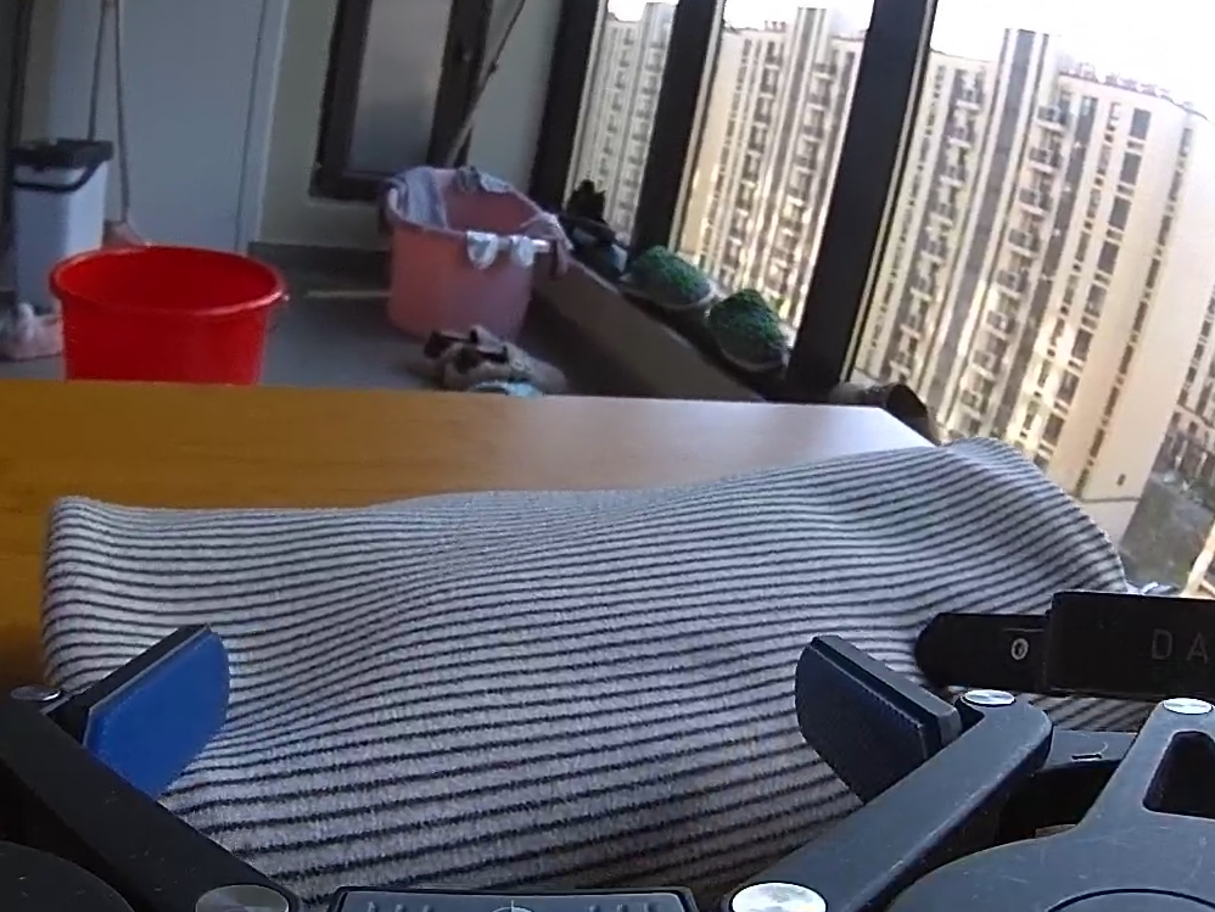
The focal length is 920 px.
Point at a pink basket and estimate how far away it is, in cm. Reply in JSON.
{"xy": [434, 280], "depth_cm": 202.9}
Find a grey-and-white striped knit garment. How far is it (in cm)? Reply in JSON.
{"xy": [475, 687], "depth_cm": 15.4}
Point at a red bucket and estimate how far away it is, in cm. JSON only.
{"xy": [150, 314], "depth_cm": 106.8}
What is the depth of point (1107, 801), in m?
0.067
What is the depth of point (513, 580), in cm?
18.5
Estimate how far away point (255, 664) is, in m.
0.153
